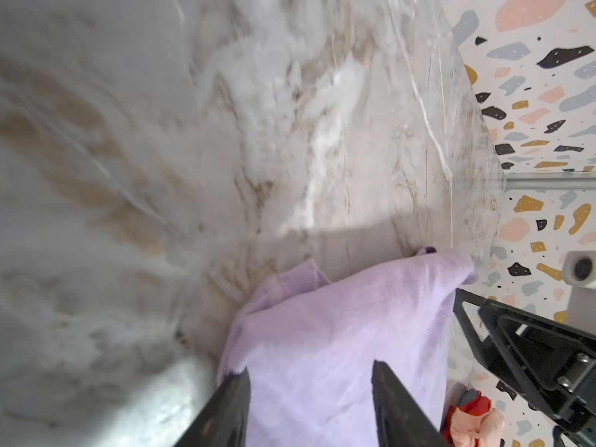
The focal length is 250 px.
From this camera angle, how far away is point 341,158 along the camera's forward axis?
0.480ft

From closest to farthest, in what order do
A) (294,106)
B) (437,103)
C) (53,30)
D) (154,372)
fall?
(53,30), (154,372), (294,106), (437,103)

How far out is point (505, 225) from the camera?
2.008ft

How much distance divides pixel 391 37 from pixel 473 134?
23.7cm

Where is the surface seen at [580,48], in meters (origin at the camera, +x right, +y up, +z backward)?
(0.299, 0.172, -0.259)

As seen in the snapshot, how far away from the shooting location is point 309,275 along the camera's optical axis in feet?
0.428

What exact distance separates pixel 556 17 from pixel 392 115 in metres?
0.215

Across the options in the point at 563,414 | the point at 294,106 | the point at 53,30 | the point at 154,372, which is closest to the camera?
the point at 53,30

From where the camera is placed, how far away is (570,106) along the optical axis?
344mm

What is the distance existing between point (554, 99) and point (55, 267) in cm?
52.5

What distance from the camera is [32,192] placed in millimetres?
66

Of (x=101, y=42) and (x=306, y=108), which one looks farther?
(x=306, y=108)

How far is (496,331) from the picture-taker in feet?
0.618

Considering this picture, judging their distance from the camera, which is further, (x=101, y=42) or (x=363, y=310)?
(x=363, y=310)

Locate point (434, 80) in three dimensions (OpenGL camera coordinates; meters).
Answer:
(0.123, 0.119, -0.225)

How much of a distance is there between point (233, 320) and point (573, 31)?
0.395 m

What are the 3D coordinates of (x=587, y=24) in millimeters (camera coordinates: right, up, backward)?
(277, 177, -235)

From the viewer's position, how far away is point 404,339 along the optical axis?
0.159m

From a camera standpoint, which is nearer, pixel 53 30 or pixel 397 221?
pixel 53 30

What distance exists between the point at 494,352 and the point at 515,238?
0.494m

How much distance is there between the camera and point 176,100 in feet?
0.283

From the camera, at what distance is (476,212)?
40.3cm

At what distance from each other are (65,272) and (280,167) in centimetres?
8.0
